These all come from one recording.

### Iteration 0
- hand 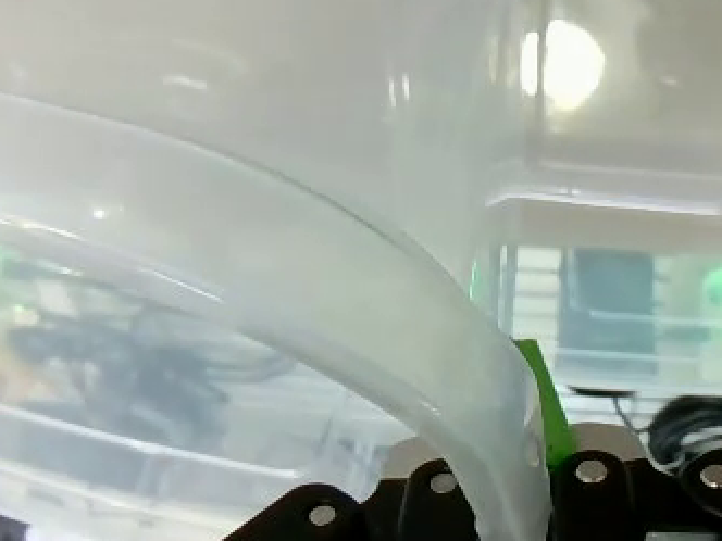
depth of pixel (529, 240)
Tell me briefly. Looking through the camera, pixel (529, 240) is about 0.430 m away.
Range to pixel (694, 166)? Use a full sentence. From the viewpoint of this photo, pixel (694, 166) is 0.368 m away.
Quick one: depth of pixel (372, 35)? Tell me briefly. Pixel (372, 35) lies at roughly 0.308 m from the camera.
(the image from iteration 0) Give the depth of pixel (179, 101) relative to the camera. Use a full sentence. The estimated depth of pixel (179, 101) from the camera is 0.338 m.

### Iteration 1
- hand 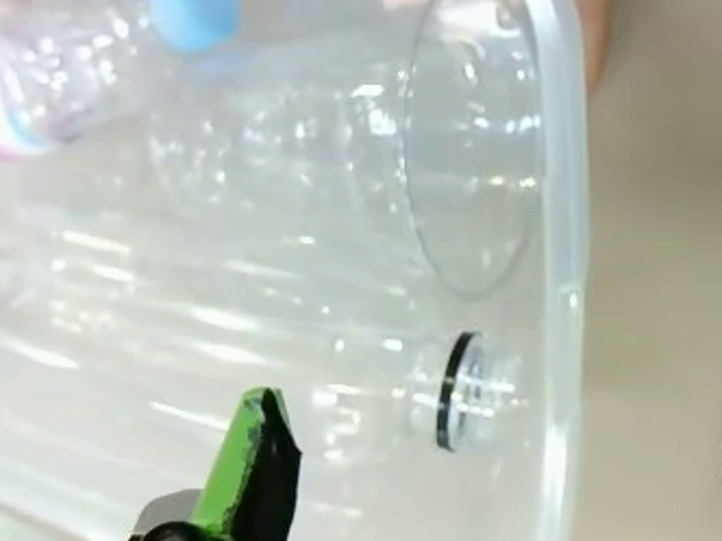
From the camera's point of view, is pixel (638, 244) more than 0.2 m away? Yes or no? Yes.

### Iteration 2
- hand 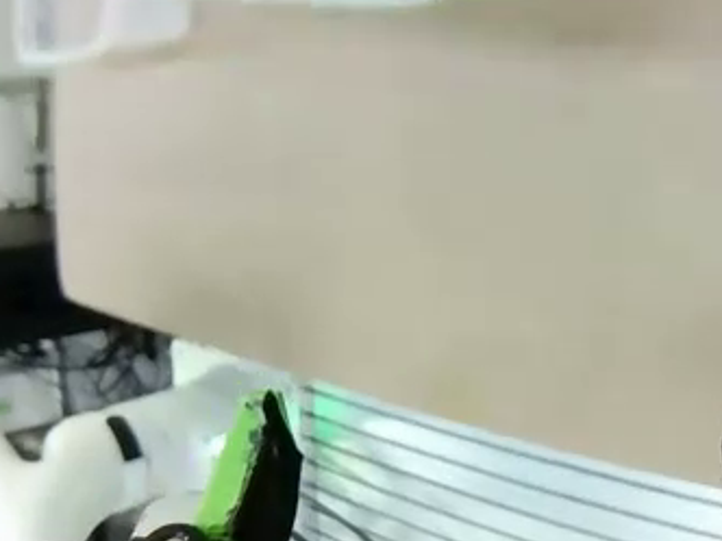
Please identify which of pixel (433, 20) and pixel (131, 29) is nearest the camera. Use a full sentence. Of the two, pixel (433, 20) and pixel (131, 29), the one nearest the camera is pixel (433, 20).
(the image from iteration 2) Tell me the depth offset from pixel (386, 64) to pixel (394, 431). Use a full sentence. The depth offset of pixel (394, 431) relative to pixel (386, 64) is 0.239 m.
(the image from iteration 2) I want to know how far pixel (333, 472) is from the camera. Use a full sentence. Relative to the camera, pixel (333, 472) sits at a depth of 0.868 m.
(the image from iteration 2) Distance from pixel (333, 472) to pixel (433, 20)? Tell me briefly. The distance separating pixel (433, 20) and pixel (333, 472) is roughly 0.533 m.
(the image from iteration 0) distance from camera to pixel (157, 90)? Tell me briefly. Along the camera's viewing axis, pixel (157, 90) is 0.338 m out.
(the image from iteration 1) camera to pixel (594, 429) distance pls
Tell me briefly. Judging by eye, pixel (594, 429) is 0.370 m from the camera.
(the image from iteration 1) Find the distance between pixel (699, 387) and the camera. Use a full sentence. From where the picture was taken, pixel (699, 387) is about 0.341 m away.
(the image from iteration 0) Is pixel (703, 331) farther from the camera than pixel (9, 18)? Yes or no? Yes.
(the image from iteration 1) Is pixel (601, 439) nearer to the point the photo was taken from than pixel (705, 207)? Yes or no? No.
